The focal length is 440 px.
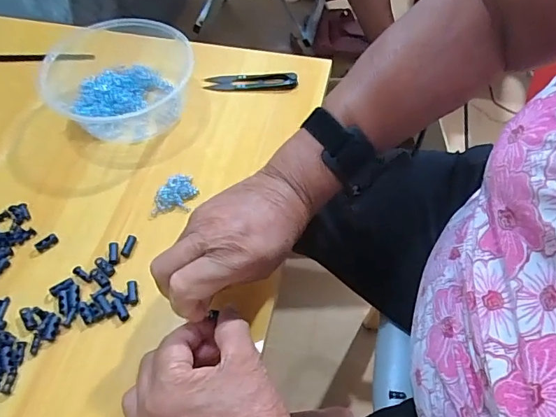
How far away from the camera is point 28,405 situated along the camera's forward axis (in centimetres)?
33.0

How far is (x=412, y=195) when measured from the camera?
0.438 m

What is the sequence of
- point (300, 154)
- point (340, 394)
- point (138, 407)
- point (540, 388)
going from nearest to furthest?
point (540, 388), point (138, 407), point (300, 154), point (340, 394)

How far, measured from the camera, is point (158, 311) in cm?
36.1

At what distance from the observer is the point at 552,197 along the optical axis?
7.68 inches

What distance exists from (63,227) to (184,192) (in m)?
0.110

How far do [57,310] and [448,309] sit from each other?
302 mm

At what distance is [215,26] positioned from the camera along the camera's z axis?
127.8 centimetres

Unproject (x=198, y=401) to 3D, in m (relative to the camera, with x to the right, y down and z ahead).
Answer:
(-0.046, 0.114, 0.260)

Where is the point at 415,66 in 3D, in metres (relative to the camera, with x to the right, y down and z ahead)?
(0.100, -0.103, 0.311)

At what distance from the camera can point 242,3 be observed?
55.87 inches

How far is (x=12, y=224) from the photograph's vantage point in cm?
41.1

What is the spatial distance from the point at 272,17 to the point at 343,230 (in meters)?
1.047

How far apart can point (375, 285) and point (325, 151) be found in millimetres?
201

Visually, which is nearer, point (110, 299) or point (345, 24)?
point (110, 299)

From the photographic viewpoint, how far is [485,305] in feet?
0.768

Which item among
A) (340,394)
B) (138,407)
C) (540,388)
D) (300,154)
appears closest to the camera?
(540,388)

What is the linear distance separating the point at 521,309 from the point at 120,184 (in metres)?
0.360

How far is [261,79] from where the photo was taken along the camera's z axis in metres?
0.498

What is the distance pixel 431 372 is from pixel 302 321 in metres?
0.543

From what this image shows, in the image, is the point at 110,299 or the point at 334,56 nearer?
the point at 110,299

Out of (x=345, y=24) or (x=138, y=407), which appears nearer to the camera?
(x=138, y=407)

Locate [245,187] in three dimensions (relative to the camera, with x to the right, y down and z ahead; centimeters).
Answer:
(-2.3, -1.5, 33.3)
